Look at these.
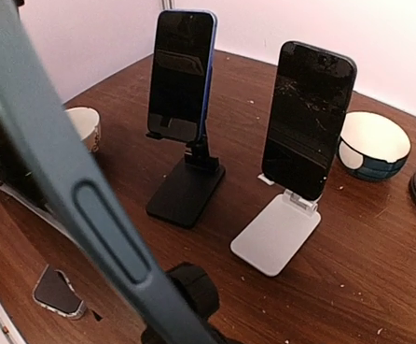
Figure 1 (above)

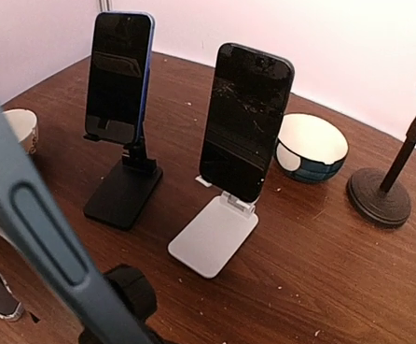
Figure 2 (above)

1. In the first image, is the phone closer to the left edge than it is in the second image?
no
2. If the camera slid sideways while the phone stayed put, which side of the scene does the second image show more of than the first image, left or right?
right
